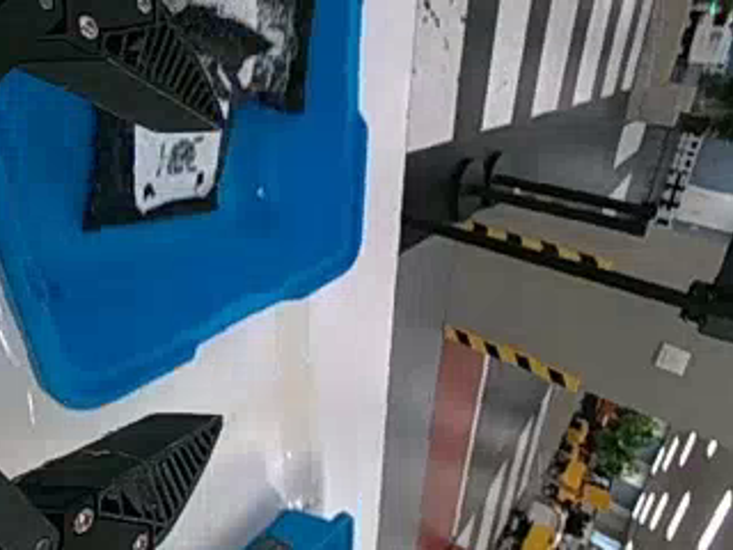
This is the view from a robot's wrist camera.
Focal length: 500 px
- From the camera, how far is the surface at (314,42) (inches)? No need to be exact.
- Estimated at 13 in.
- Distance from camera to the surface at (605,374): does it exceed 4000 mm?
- No
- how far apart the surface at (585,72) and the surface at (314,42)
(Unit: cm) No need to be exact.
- Just about 409 cm.
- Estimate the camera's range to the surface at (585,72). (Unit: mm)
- Looks like 3749 mm.
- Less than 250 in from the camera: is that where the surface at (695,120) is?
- No
